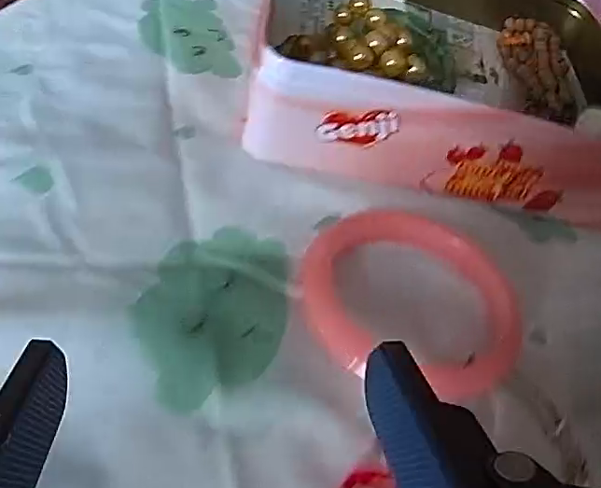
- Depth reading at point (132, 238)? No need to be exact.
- 0.18 m
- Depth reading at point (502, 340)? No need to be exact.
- 0.18 m
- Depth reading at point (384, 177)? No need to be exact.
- 0.22 m
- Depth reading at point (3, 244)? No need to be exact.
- 0.16 m
